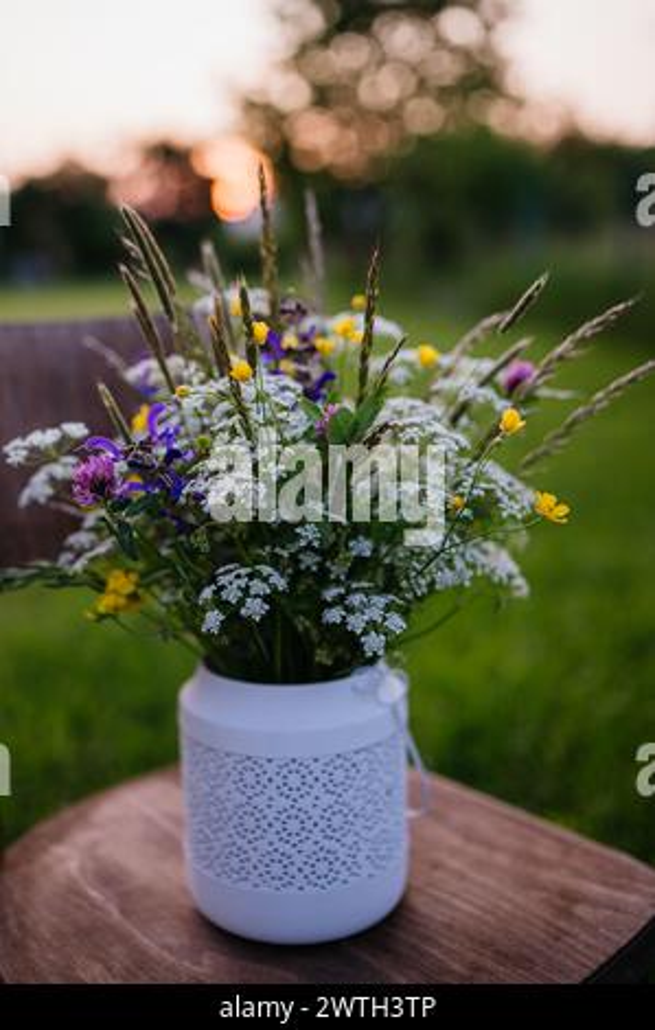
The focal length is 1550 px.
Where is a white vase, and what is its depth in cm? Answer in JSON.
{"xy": [296, 803], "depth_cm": 82.8}
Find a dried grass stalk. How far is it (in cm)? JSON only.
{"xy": [268, 250], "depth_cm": 83.1}
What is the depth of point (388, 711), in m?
0.851
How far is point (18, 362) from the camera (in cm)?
104.2
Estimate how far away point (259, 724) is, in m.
0.822
